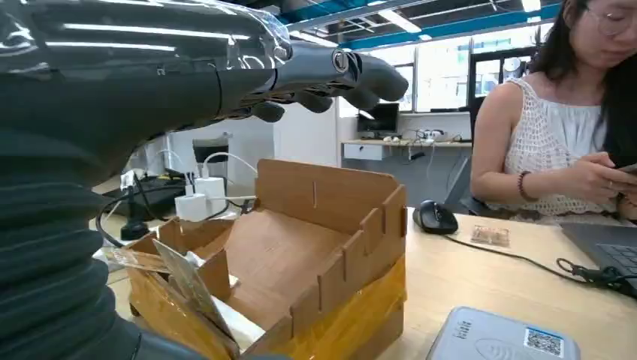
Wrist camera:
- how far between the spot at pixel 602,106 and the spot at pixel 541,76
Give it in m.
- Approx. 0.134 metres.
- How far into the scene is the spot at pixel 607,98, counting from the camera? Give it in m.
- Approx. 0.675 metres.
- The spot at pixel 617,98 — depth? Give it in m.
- Approx. 0.665 metres.
